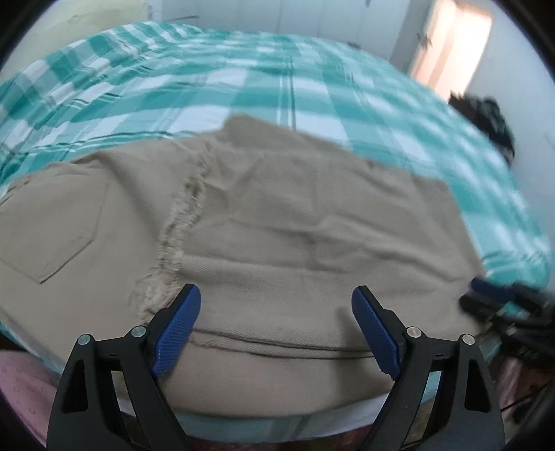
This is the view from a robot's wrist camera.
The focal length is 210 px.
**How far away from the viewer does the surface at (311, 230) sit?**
6.2 inches

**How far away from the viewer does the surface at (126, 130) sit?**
9.1 inches

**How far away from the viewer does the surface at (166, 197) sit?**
6.2 inches

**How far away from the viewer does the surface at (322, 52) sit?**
27.1 inches

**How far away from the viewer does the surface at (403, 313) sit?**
4.5 inches

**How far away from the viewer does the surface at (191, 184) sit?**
6.8 inches

